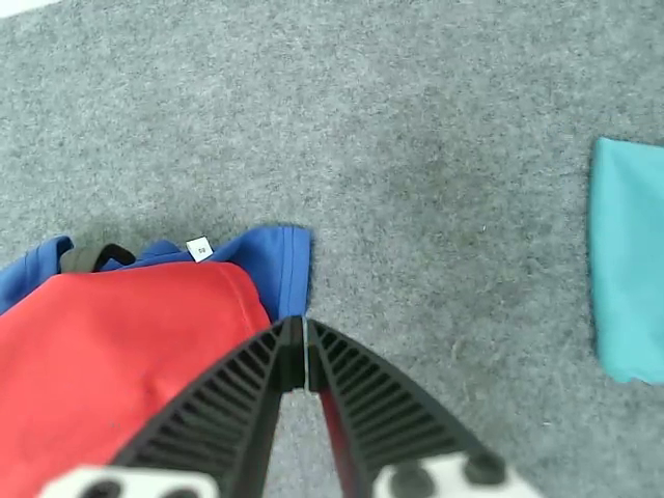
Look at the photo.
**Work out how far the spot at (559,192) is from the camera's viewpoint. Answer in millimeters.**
319 mm

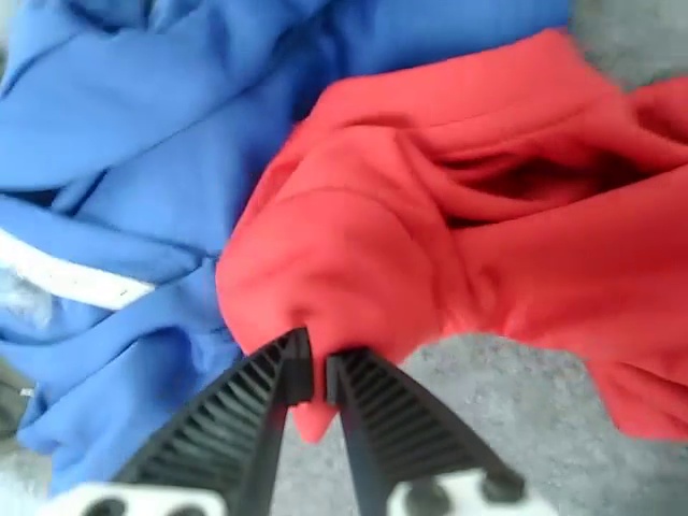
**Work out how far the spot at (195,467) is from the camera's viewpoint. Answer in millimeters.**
82 mm

